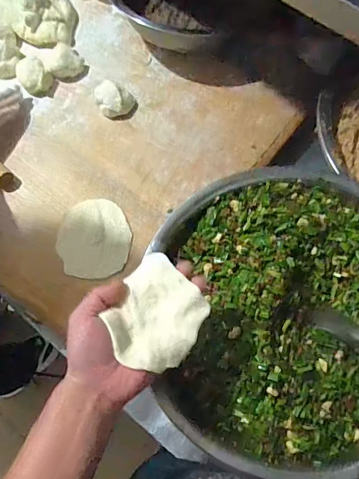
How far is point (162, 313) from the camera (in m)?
0.415
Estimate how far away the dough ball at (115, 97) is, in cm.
70.6
